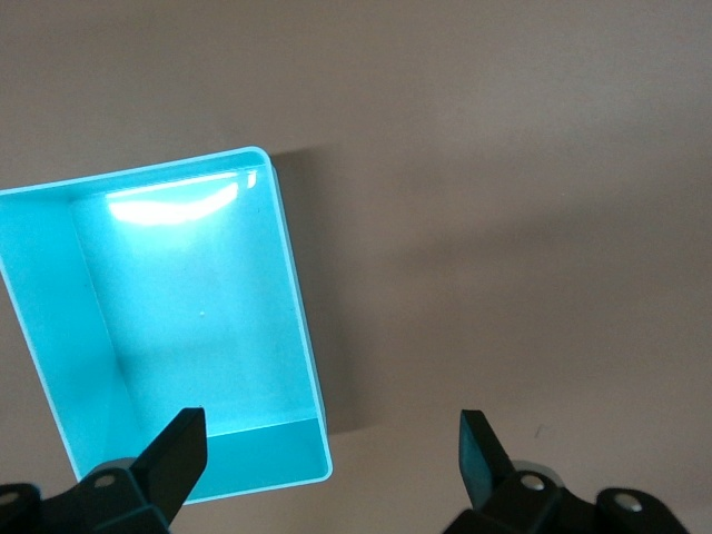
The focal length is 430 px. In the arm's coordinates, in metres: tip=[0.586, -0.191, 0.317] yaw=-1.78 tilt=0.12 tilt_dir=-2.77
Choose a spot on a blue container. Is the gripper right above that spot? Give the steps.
Blue container: at (149, 275)
Where the gripper would land: (331, 275)
Offset right in the image ≈ -0.198 m
Offset up in the image ≈ 0.007 m
Image right, in the arm's axes = (cos(yaw), sin(yaw)) = (cos(-1.78), sin(-1.78)) = (-0.208, -0.978)
Image up, in the arm's axes = (-sin(yaw), cos(yaw)) = (0.978, -0.208)
Move = offset right * image right + offset up * image up = -0.198 * (-0.208, -0.978) + 0.007 * (0.978, -0.208) = (0.048, 0.192) m
New position = tip + move = (0.586, -0.191) + (0.048, 0.192) = (0.634, 0.001) m
Length of the move = sqrt(0.048^2 + 0.192^2) = 0.198 m
Lined up (within 0.02 m)? 0.198 >= 0.02, so no
